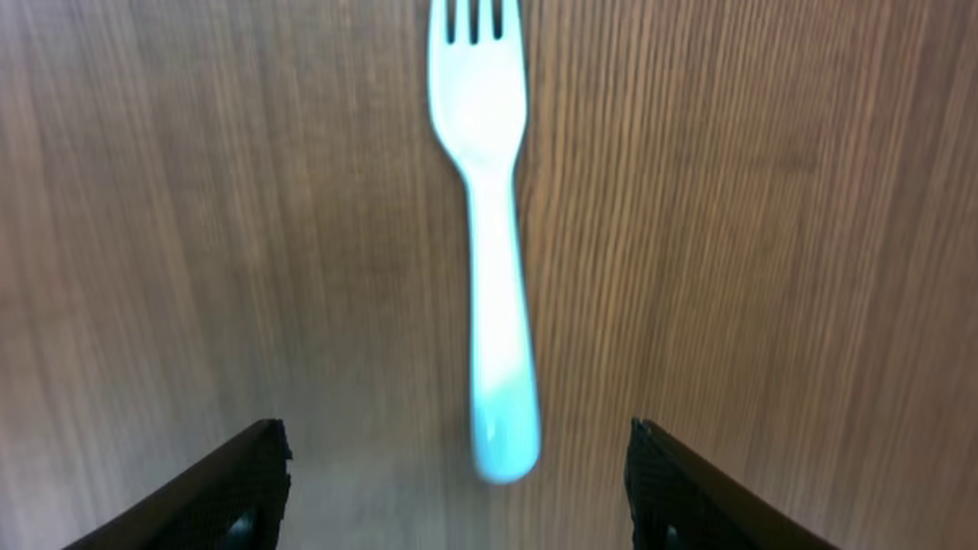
How much reach is still needed along the approach axis to get level with the white fork seen at (476, 70)? Answer: Around 3.1 inches.
With depth held fixed, what translation aligns the gripper with the white fork seen at (476, 70)? Answer: 0.2 inches right and 2.2 inches up.
